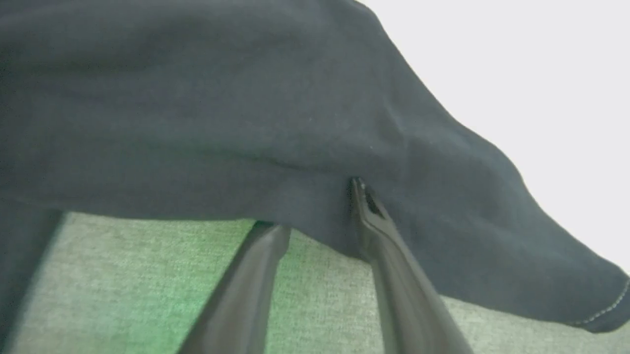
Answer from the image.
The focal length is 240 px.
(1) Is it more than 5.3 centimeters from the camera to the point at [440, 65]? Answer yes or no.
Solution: yes
